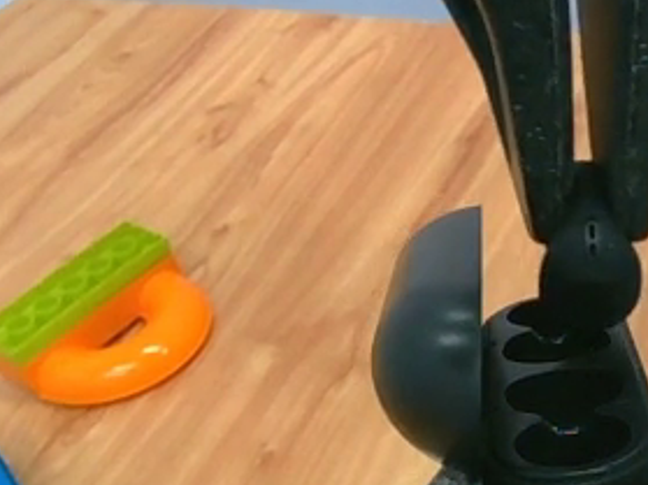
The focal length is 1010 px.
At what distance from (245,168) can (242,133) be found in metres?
0.040

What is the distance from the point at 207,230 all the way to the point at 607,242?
1.583 feet

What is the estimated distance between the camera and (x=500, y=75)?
132 mm

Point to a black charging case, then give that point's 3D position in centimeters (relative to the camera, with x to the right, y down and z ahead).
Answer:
(579, 449), at (3.2, 2.6, 12.4)

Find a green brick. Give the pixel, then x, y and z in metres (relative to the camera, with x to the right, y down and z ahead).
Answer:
(108, 316), at (-0.102, 0.038, 0.540)

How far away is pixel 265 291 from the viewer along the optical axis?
1.835 ft

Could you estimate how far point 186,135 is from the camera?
706mm

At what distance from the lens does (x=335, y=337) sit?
51.7 centimetres

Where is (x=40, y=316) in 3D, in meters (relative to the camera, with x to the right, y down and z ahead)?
(-0.130, 0.037, 0.529)

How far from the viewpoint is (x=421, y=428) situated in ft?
0.396

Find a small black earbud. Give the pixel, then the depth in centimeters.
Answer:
(593,270), 14.1 centimeters

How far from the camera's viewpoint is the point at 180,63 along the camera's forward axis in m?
0.790

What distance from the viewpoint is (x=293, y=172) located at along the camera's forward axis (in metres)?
0.644

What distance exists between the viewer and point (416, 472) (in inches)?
17.15

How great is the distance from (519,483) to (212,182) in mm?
549

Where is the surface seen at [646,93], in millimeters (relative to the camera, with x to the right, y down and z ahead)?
(42, -20, 130)

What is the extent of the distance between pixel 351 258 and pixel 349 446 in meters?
0.137
